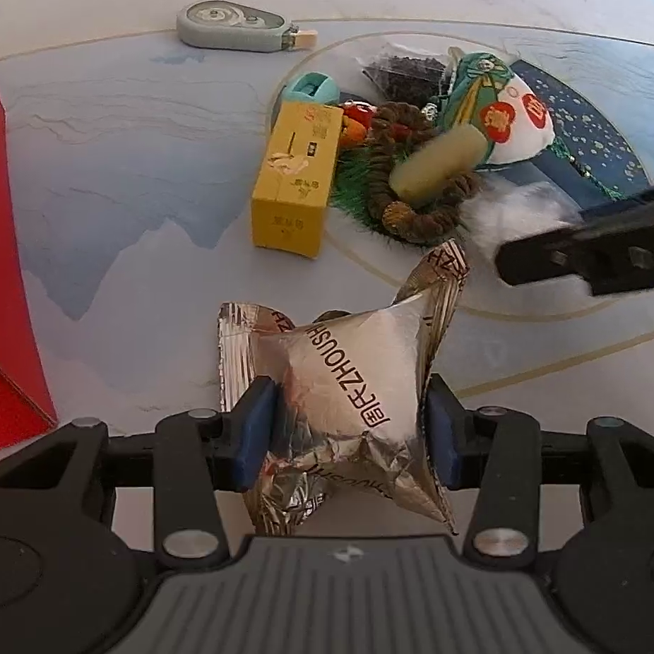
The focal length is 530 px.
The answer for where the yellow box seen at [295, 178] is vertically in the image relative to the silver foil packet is up.
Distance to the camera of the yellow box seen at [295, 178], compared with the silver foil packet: farther.
